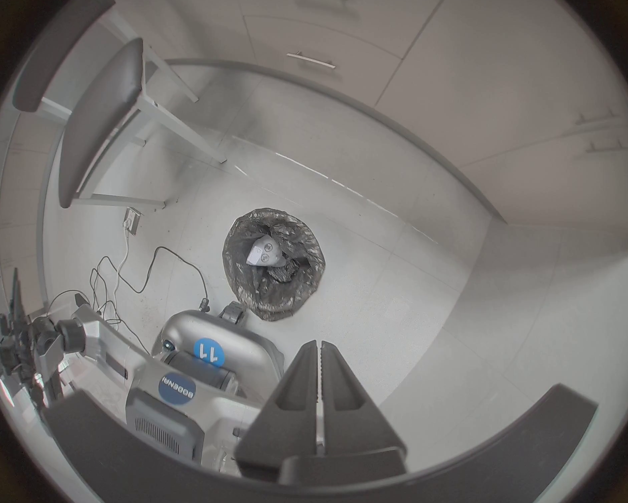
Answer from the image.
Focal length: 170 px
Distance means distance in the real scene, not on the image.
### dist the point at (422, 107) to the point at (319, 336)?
about 88.8 cm

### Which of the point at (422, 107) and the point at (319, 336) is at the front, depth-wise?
the point at (422, 107)

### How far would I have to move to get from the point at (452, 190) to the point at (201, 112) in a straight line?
about 114.7 cm

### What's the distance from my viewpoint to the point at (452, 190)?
about 62.1 cm

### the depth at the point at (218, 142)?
about 56.3 cm

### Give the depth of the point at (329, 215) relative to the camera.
about 62.0 cm

